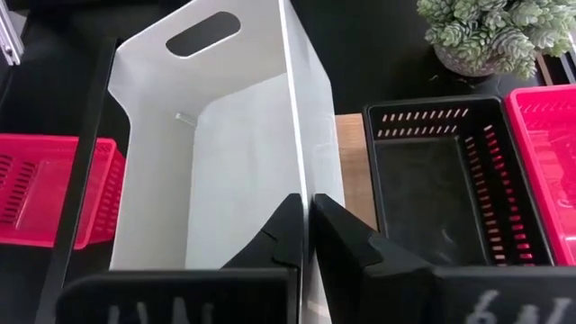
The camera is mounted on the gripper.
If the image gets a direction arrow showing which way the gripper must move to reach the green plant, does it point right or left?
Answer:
Right
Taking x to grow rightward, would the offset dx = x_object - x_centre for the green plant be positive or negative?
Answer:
Positive
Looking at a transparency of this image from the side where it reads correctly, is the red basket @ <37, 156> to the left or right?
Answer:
Left
